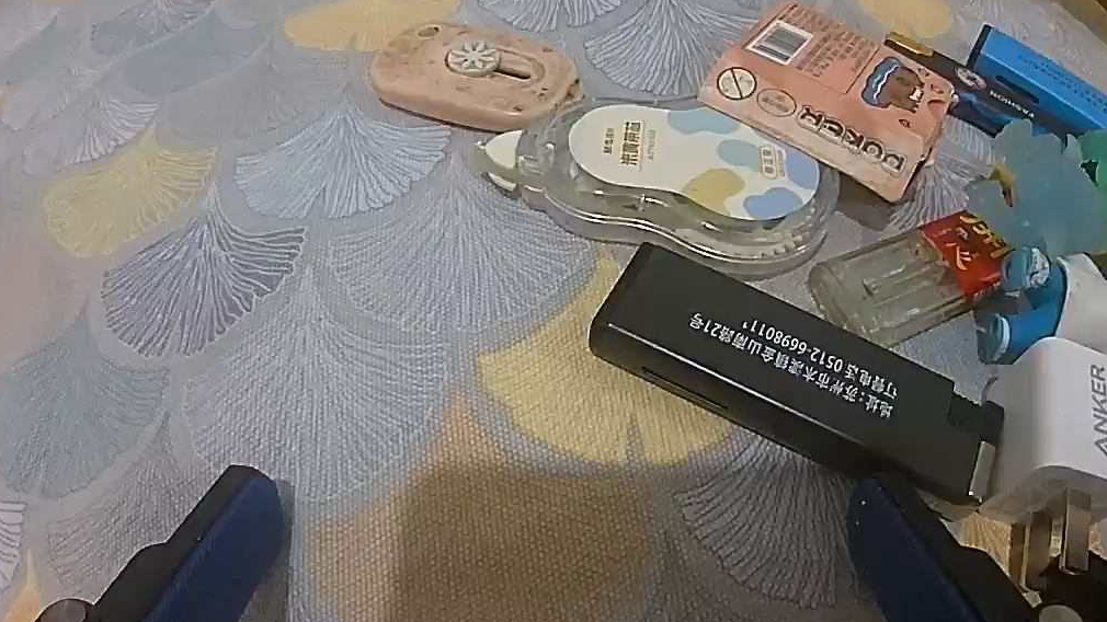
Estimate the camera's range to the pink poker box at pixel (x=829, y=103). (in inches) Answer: Close to 5.7 inches.
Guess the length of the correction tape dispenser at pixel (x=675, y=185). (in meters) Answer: close to 0.075 meters
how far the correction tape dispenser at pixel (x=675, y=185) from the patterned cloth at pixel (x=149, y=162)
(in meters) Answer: Roughly 0.143 meters.
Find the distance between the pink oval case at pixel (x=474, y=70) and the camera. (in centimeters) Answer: About 16.8 centimeters.
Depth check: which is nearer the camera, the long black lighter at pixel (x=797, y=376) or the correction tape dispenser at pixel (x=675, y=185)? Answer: The long black lighter sits closer.
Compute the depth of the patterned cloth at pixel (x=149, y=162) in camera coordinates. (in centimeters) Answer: Maybe 16.3 centimeters.
